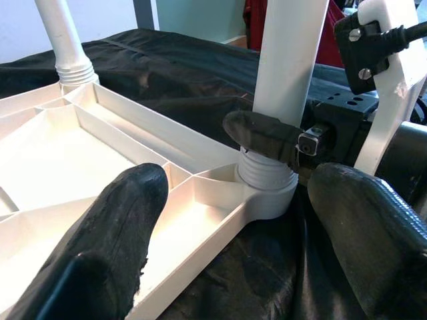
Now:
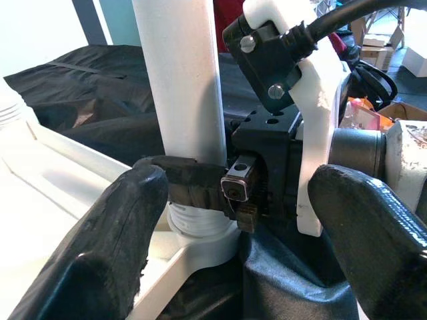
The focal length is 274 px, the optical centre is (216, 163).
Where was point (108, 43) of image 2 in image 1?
[155, 28]
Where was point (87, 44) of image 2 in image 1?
[136, 27]
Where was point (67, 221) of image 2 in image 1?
hidden
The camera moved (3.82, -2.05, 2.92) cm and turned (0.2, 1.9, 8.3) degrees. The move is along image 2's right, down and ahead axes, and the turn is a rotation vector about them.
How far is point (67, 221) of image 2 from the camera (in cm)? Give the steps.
Same point in image 1: hidden, so can't triangulate
Depth ≈ 22.2 cm
